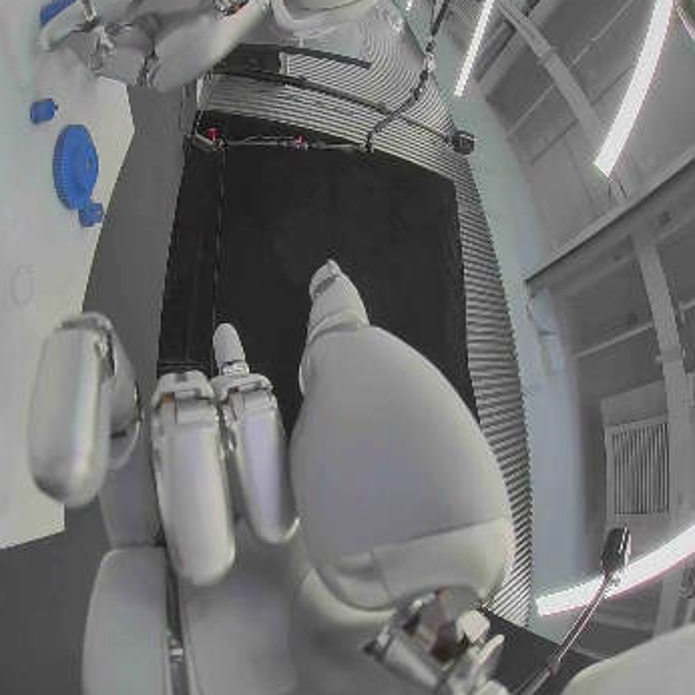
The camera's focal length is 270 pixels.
<question>Give me the range from the camera to the spot at pixel (149, 328).
A) 19.5cm
B) 28.5cm
C) 13.4cm
D) 41.6cm</question>
<answer>D</answer>
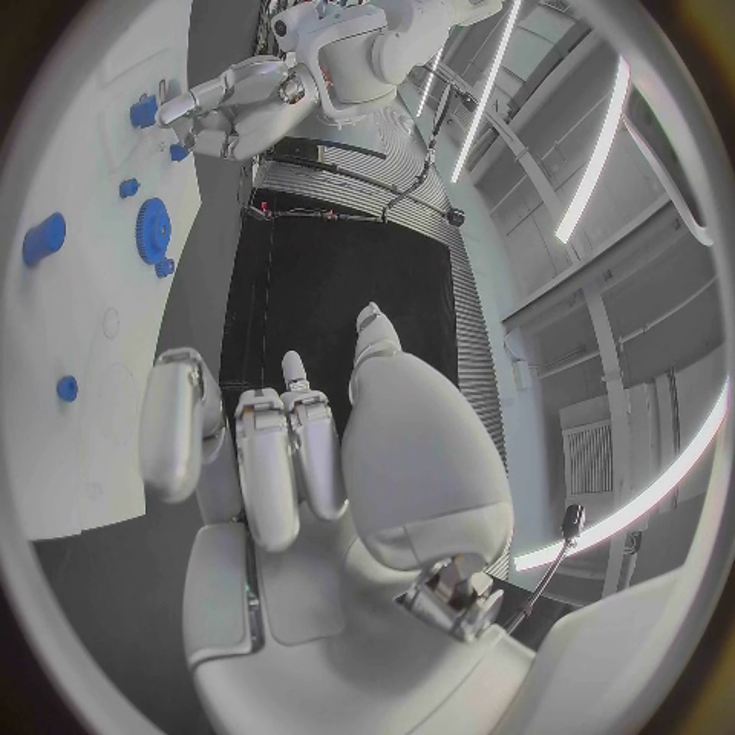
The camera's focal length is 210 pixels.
<question>Give me the range from the camera to the spot at pixel (383, 173).
A) 255.6cm
B) 87.0cm
C) 149.1cm
D) 438.2cm</question>
<answer>C</answer>
